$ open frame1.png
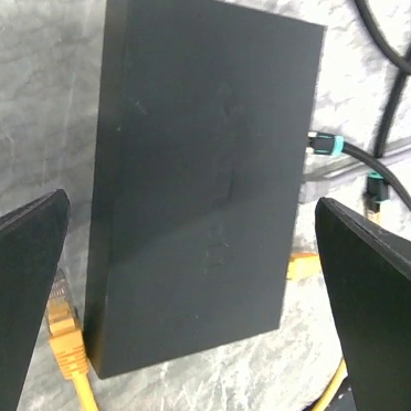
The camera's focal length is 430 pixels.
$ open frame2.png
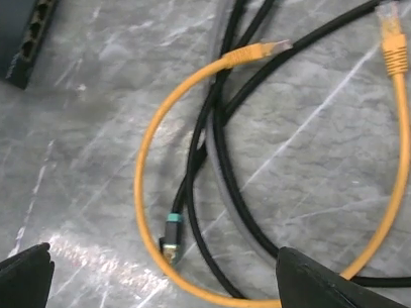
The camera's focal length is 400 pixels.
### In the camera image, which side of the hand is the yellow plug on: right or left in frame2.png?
Right

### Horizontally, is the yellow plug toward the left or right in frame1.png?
Left

